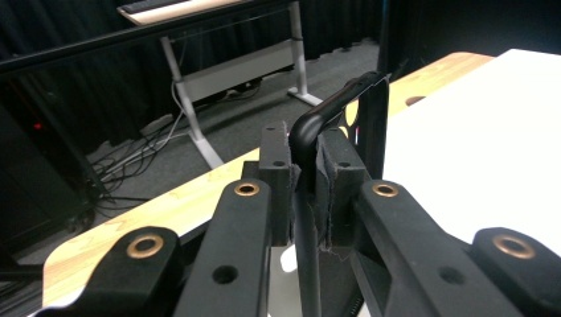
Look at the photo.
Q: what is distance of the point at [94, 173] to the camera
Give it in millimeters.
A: 1218 millimeters
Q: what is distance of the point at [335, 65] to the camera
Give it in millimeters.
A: 2281 millimeters
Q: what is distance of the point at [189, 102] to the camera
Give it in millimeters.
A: 1554 millimeters
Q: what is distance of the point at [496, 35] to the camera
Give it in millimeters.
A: 1129 millimeters
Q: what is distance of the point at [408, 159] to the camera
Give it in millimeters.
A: 338 millimeters
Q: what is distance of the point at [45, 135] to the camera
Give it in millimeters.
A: 1151 millimeters
